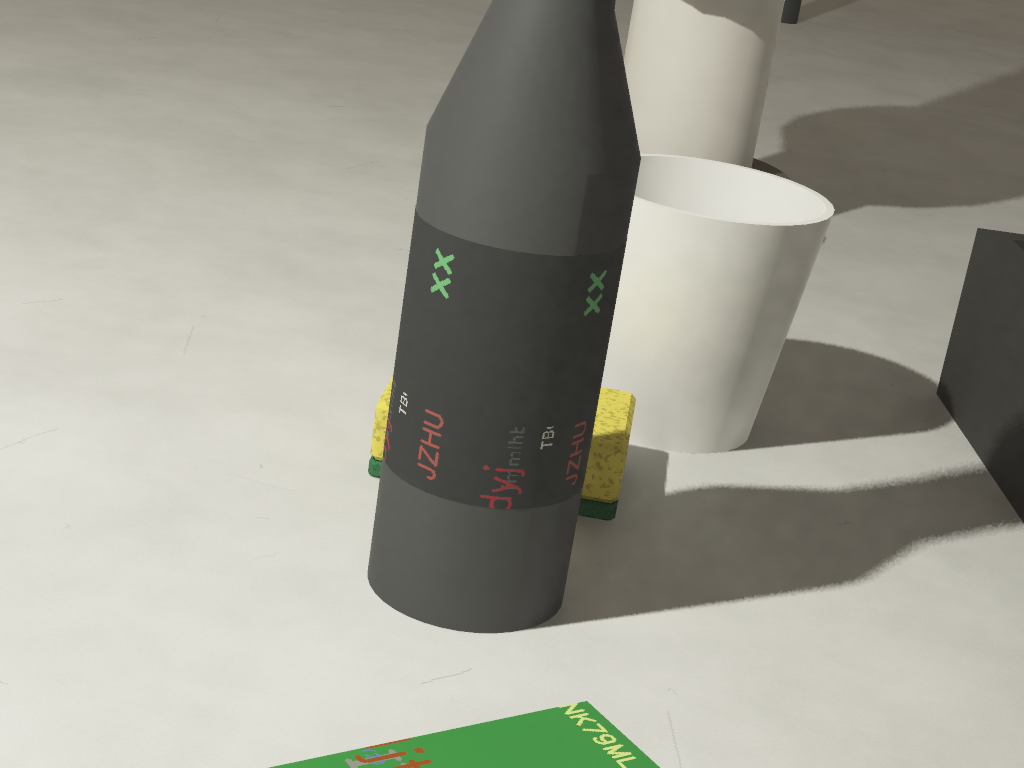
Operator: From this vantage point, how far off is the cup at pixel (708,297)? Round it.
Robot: The camera sees the cup at pixel (708,297) at a depth of 64 cm.
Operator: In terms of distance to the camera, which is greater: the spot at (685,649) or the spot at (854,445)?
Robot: Out of the spot at (685,649) and the spot at (854,445), the one further from the camera is the spot at (854,445).
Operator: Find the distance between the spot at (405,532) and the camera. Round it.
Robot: The camera sees the spot at (405,532) at a depth of 51 cm.
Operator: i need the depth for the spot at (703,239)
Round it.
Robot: From the lens, the spot at (703,239) is about 63 cm away.
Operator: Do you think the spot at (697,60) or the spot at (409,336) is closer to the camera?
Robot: Between the spot at (409,336) and the spot at (697,60), the nearer to the camera turns out to be the spot at (409,336).
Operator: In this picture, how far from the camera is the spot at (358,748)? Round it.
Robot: The camera's distance to the spot at (358,748) comes out to 45 cm.
